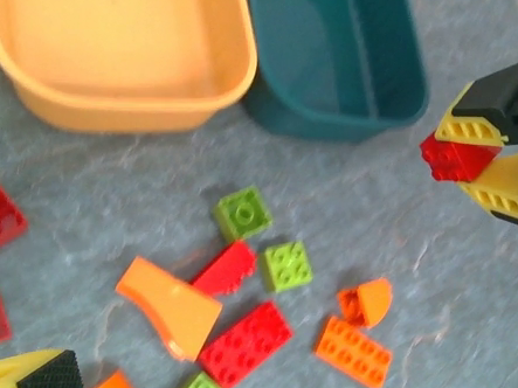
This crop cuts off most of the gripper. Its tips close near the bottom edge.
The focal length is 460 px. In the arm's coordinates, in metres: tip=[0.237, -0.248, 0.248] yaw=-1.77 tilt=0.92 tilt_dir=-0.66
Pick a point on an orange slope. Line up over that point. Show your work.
Orange slope: at (170, 305)
Going straight down, the gripper lands at: (122, 369)
Gap right in the image ≈ 0.020 m
Gap up in the image ≈ 0.038 m
Image right, in the arm's axes = (cos(yaw), sin(yaw)) = (cos(-1.77), sin(-1.77)) = (-0.198, -0.980)
Image up, in the arm's axes = (-sin(yaw), cos(yaw)) = (0.980, -0.198)
Move = gap right * image right + gap up * image up = 0.020 * (-0.198, -0.980) + 0.038 * (0.980, -0.198) = (0.033, -0.027) m
Goal = tip + move = (0.237, -0.248) + (0.033, -0.027) = (0.270, -0.275) m
Length of the move = sqrt(0.033^2 + (-0.027)^2) = 0.043 m
Lined up before moving (within 0.02 m)? 0.043 >= 0.02, so no
